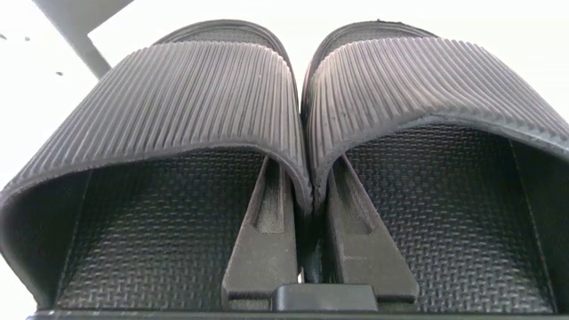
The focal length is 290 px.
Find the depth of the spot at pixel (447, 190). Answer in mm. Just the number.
109
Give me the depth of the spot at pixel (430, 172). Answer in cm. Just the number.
11.2
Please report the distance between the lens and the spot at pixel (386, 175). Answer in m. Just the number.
0.111
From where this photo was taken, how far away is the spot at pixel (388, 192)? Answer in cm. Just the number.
10.8
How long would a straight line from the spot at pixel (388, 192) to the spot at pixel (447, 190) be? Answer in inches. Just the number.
0.9
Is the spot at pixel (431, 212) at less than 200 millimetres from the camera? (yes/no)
Yes
